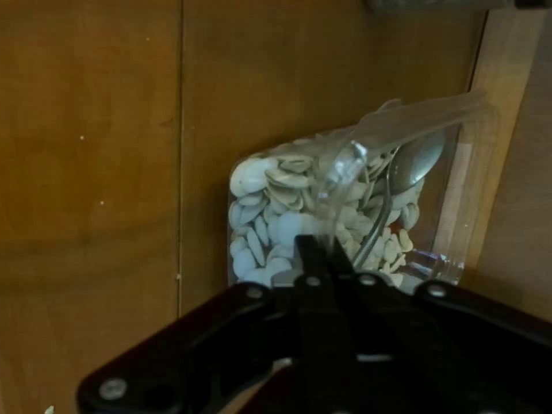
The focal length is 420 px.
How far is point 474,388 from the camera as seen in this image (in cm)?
7.9

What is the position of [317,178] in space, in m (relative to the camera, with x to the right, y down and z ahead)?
(0.017, -0.012, 0.176)

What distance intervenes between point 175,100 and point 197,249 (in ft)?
0.246

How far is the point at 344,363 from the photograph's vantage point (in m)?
0.086

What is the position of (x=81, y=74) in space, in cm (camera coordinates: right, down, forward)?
(-7.0, -4.7, 14.6)

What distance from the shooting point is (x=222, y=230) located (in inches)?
8.66

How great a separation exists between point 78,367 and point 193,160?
0.106 metres

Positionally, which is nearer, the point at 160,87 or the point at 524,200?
the point at 160,87

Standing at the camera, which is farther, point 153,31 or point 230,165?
point 230,165

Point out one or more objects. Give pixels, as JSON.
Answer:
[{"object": "seed-filled plastic tub", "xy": [421, 114]}]

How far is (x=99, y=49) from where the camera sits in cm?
14.8

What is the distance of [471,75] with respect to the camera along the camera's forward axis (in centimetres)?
38.4

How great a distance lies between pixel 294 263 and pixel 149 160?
0.075 meters

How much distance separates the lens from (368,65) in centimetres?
27.0

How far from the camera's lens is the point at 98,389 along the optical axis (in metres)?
0.082

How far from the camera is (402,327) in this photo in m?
0.100

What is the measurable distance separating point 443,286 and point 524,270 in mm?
327
